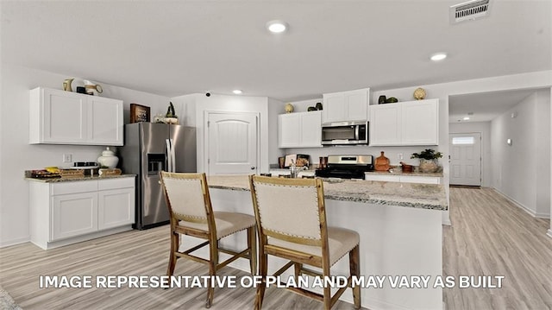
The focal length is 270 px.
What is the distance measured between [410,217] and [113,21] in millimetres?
2673

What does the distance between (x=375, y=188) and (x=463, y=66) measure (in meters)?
2.49

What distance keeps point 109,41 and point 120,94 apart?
2.01 m

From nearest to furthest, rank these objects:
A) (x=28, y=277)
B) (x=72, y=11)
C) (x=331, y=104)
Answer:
(x=72, y=11) < (x=28, y=277) < (x=331, y=104)

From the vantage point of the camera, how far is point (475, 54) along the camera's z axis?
2.92 meters

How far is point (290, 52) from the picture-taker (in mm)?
2865

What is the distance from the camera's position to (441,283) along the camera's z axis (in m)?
1.66

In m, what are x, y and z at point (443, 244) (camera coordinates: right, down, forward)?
(2.02, 1.08, 3.25)

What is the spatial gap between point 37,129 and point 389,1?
4.06 meters

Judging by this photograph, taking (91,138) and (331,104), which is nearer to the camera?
(91,138)

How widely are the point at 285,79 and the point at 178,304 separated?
3014 millimetres

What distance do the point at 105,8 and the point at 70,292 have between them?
224 cm

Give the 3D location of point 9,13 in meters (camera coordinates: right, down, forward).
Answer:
(-2.06, -1.09, 2.08)

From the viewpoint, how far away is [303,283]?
214 cm

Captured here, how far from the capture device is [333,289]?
6.63 ft

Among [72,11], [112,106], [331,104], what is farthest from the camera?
[331,104]

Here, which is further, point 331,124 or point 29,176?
point 331,124

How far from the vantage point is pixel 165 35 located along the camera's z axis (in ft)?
8.07

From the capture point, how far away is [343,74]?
12.0 feet

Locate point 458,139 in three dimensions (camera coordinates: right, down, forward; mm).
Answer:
(5993, -510, 8859)

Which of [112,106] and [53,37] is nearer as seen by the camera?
[53,37]

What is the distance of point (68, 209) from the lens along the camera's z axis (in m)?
3.28

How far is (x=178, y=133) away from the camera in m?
4.36
